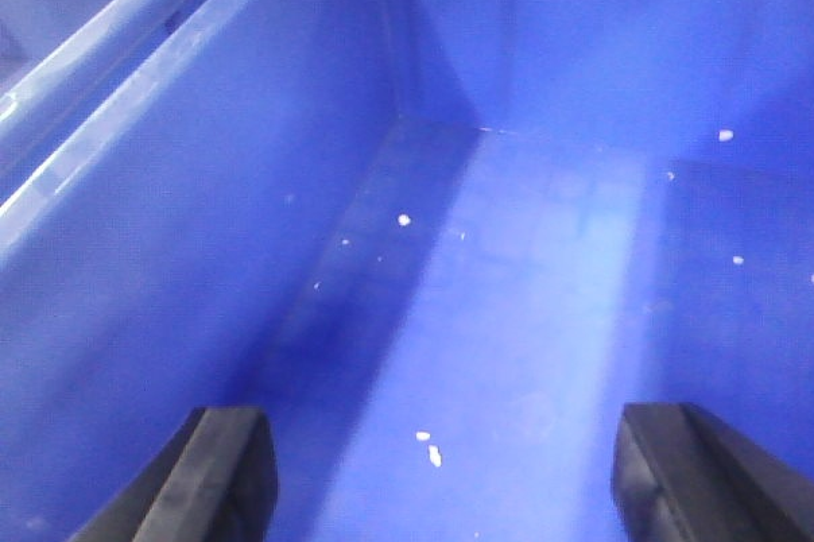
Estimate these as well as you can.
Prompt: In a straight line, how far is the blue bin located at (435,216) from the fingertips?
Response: 12.3 in

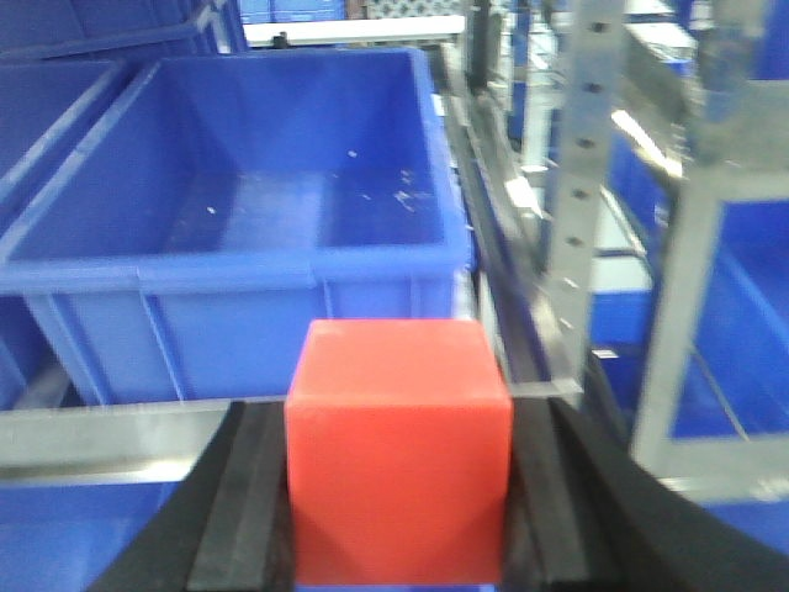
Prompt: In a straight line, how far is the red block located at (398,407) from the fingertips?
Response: 1.4 in

